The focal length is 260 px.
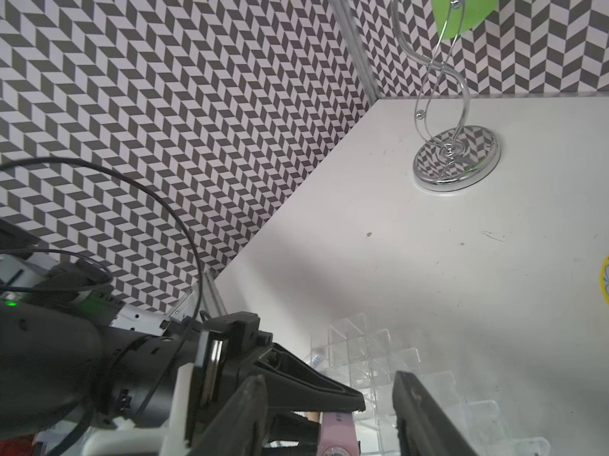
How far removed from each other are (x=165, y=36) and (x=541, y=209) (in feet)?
2.29

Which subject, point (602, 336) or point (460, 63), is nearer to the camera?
point (602, 336)

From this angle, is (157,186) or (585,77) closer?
(585,77)

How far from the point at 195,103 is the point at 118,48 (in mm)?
143

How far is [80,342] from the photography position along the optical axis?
0.489 ft

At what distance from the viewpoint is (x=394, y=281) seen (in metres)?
0.39

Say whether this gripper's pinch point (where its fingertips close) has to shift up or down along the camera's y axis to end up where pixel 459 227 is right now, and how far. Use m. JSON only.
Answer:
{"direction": "up", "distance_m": 0.056}

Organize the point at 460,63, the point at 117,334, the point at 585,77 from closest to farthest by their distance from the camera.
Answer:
the point at 117,334 < the point at 585,77 < the point at 460,63

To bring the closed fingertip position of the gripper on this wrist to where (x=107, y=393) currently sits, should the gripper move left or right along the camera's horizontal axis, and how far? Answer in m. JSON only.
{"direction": "left", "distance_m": 0.129}

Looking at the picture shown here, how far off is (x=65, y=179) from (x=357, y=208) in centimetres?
58.2

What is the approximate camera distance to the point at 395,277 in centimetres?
39.6

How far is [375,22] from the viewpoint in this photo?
0.63 metres

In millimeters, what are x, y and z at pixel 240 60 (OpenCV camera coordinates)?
(-142, -351, 595)

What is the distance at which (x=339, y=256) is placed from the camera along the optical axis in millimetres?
487

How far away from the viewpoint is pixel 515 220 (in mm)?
349

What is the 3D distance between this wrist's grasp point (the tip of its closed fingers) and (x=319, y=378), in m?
0.09

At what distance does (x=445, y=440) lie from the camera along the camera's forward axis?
58 mm

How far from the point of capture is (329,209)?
1.919ft

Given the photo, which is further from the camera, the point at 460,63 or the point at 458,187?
the point at 460,63

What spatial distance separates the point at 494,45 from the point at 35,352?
2.281 ft

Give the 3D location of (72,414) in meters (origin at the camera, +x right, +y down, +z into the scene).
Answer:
(-0.137, 0.103, 0.151)

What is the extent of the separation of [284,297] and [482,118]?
1.650ft

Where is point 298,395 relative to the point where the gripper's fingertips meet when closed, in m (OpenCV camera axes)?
(-0.012, 0.040, 0.059)

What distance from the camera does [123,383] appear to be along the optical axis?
6.11 inches

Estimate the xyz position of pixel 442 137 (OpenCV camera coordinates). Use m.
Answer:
(0.268, -0.163, 0.490)

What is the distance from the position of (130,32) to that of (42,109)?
7.83 inches

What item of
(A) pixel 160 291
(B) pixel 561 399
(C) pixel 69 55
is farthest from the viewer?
(A) pixel 160 291
